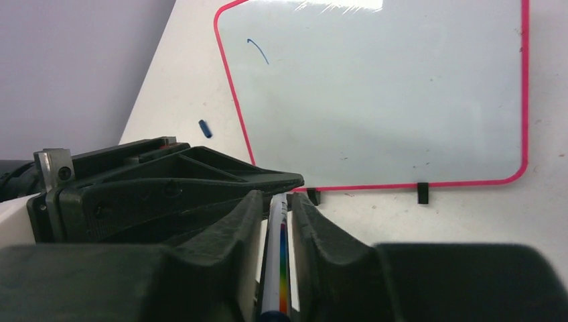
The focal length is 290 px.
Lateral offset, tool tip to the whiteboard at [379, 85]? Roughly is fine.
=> 12cm to the right, more or less.
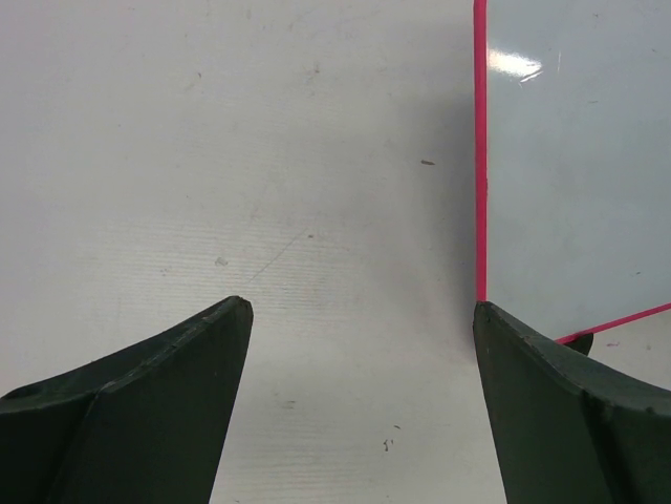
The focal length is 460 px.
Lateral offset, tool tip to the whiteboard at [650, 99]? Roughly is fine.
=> 20cm to the right, more or less.
